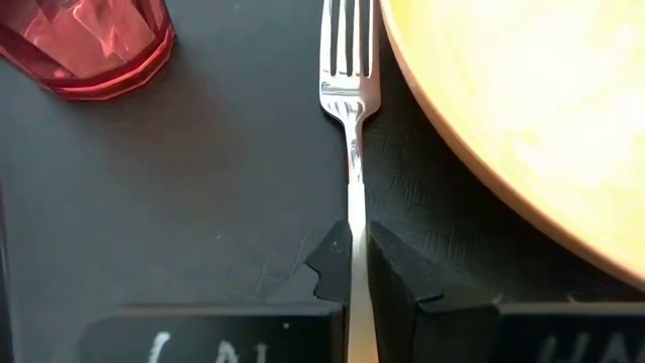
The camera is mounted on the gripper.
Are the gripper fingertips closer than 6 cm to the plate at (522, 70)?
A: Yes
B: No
B
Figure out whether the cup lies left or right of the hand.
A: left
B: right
A
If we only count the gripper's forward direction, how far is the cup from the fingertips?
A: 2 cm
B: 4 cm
B
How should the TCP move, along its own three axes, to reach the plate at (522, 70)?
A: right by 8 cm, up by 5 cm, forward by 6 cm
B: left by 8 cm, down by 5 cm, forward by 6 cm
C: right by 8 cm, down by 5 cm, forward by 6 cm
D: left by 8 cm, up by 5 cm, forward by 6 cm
A
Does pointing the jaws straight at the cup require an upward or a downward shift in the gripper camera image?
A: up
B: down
A
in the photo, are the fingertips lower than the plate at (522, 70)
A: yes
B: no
A
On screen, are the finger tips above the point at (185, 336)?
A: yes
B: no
A
